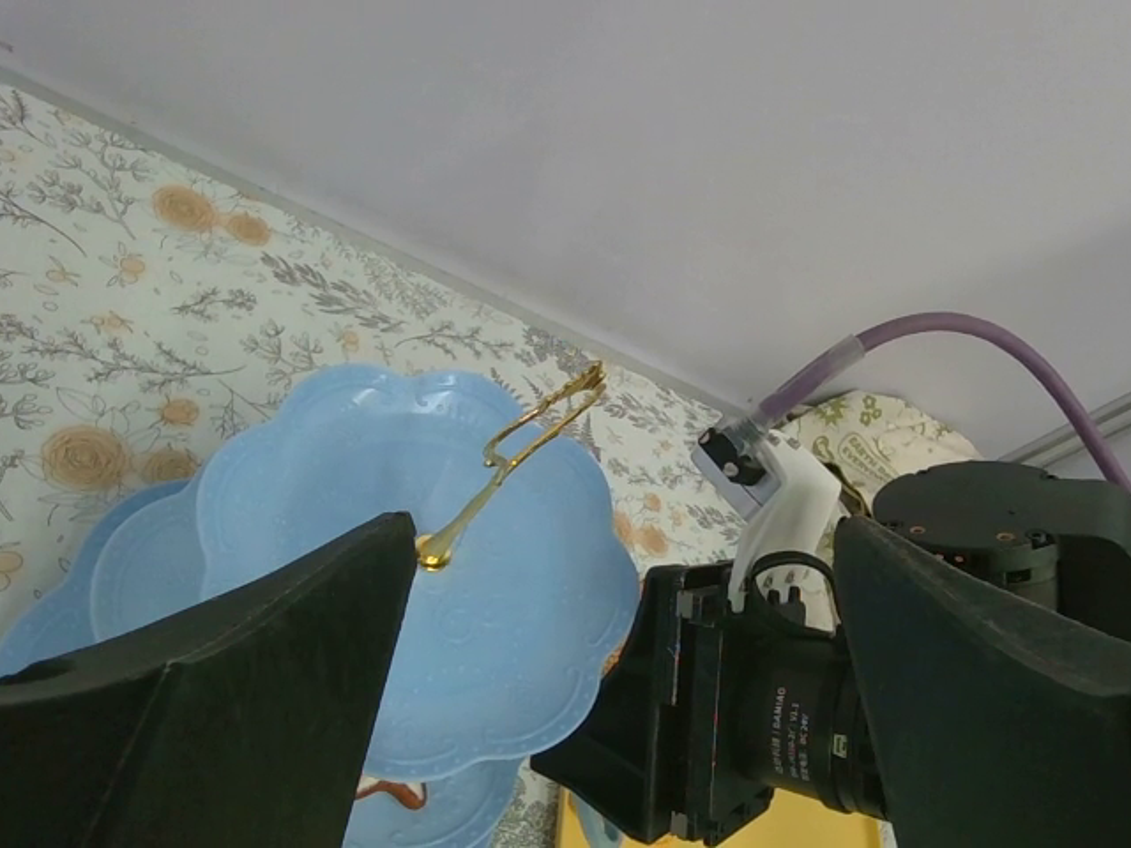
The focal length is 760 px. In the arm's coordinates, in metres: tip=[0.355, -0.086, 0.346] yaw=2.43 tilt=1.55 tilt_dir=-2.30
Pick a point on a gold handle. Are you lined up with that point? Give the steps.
Gold handle: at (437, 543)
Going straight down, the gripper lands at: (206, 823)
Gap right in the image ≈ 0.011 m
Gap up in the image ≈ 0.062 m
Image right, in the arm's axes = (cos(yaw), sin(yaw)) = (cos(2.43), sin(2.43)) = (-0.757, 0.653)
Image up, in the arm's axes = (-sin(yaw), cos(yaw)) = (-0.653, -0.757)
Move = gap right * image right + gap up * image up = 0.011 * (-0.757, 0.653) + 0.062 * (-0.653, -0.757) = (-0.049, -0.040) m
Target = tip + move = (0.355, -0.086) + (-0.049, -0.040) = (0.306, -0.126) m
Distance to move = sqrt((-0.049)^2 + (-0.040)^2) = 0.063 m
Lined up (within 0.02 m)? 0.063 >= 0.02, so no
